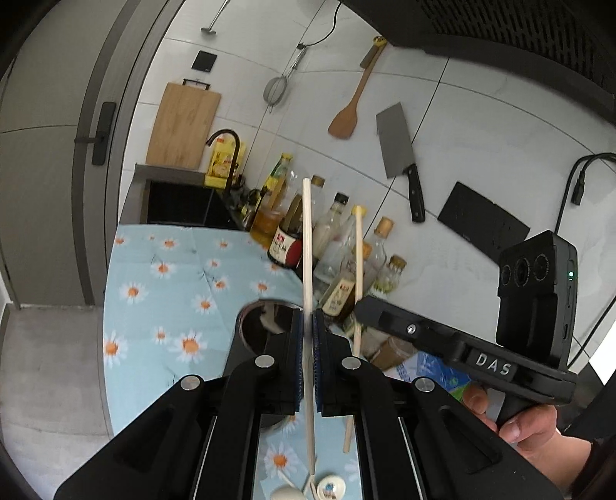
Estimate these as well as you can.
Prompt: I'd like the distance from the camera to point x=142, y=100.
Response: 0.618m

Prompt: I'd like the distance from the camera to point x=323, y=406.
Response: 0.064m

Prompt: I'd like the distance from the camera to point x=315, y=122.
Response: 0.689m

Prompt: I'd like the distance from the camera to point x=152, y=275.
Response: 0.407m

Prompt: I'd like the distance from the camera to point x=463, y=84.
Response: 0.325m

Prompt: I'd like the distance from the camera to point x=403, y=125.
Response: 0.442m

